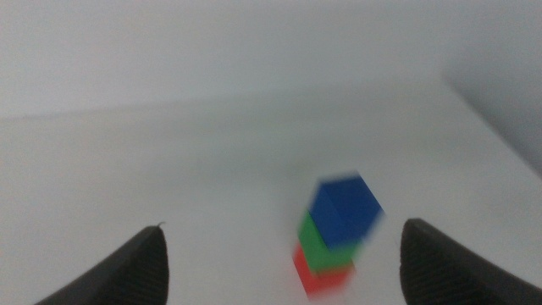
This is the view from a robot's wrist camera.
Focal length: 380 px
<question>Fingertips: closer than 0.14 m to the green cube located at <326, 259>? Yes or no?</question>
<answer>No.</answer>
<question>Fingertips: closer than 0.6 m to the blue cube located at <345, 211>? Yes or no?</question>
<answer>Yes.</answer>
